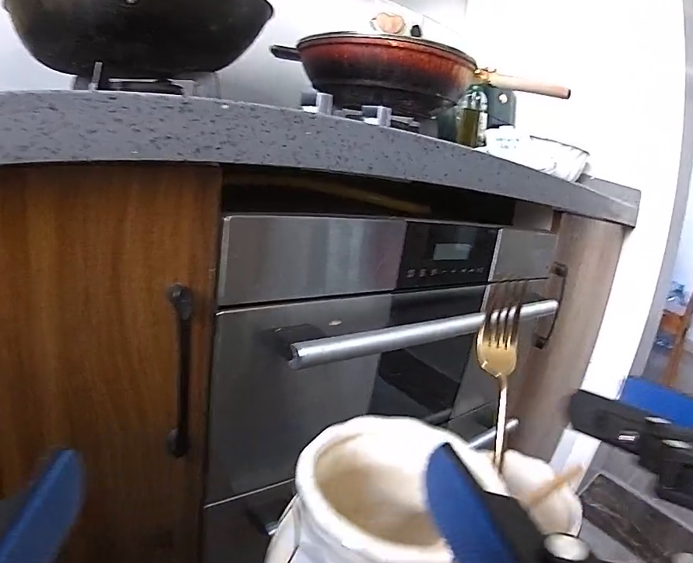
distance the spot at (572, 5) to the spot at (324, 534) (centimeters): 135
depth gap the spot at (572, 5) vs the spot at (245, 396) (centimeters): 61
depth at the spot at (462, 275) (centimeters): 58
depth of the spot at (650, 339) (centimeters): 111
